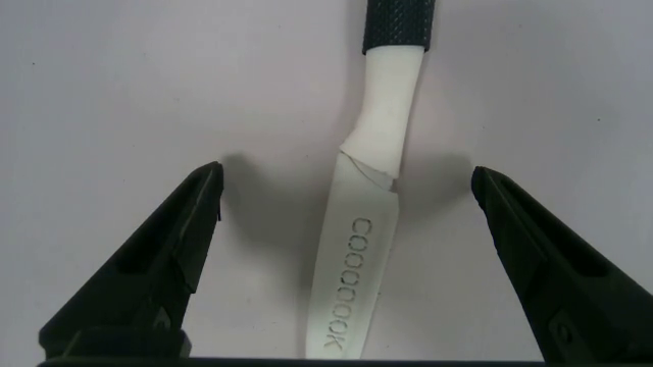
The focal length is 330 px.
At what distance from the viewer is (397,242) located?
0.163 metres

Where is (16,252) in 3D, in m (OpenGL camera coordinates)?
(-0.151, -0.035, -0.160)

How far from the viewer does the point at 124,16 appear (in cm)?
15.1

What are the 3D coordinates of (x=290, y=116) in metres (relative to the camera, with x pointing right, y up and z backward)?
(-0.017, 0.031, -0.157)

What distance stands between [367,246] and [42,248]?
6.22 inches

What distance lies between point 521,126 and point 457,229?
5.9 centimetres

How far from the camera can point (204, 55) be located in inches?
6.04

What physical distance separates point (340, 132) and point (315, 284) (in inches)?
2.89

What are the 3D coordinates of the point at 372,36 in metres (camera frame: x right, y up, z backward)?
(0.019, 0.061, -0.139)

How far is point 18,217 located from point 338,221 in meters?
0.154

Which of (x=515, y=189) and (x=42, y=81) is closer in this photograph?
(x=515, y=189)

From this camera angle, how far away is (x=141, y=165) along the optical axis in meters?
0.157

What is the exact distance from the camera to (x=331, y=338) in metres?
0.162

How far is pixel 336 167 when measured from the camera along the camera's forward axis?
0.151 m

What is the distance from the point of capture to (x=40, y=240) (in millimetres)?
160

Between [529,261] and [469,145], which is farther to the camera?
[469,145]

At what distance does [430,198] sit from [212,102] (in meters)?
0.113

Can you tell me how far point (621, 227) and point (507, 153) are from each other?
7.0 centimetres

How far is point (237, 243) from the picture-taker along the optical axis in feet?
0.531

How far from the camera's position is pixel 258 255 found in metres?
0.163

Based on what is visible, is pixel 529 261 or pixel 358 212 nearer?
pixel 529 261
